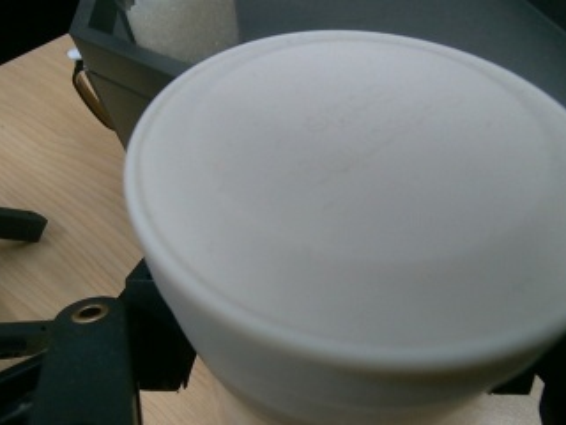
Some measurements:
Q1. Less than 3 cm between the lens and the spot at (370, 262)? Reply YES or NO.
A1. NO.

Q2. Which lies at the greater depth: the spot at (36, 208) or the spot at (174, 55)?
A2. The spot at (36, 208).

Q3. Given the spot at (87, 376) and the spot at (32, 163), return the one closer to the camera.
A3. The spot at (87, 376).

